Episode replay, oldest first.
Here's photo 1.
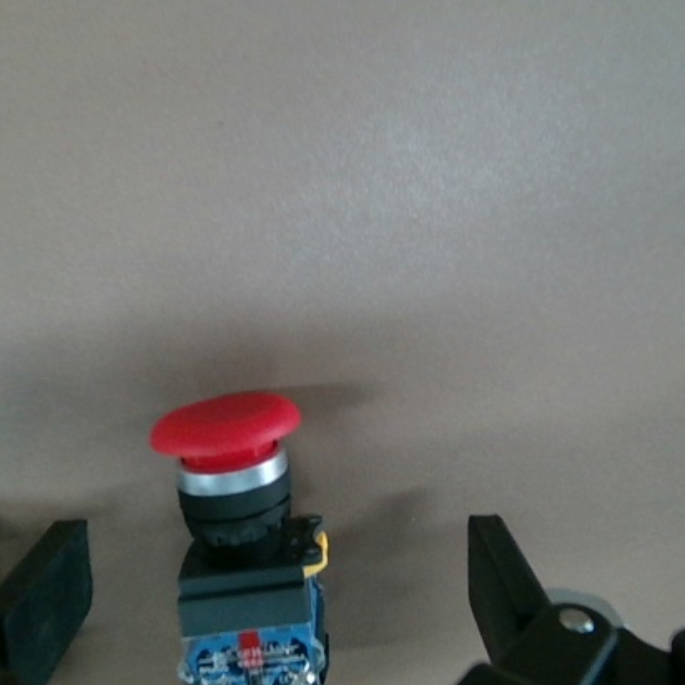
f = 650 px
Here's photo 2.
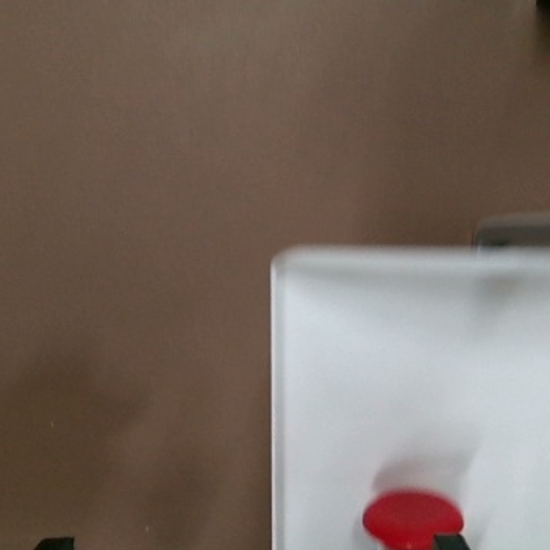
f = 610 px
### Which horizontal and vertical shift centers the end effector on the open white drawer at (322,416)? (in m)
0.023m to the right and 0.017m up, then it's aligned.

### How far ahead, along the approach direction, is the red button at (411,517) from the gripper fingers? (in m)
0.061m in the pointing direction.

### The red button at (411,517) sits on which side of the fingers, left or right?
The answer is right.

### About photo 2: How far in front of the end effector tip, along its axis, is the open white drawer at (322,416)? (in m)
0.072m or so.

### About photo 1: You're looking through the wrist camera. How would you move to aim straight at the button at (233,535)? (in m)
0.012m to the left and 0.002m down should do it.

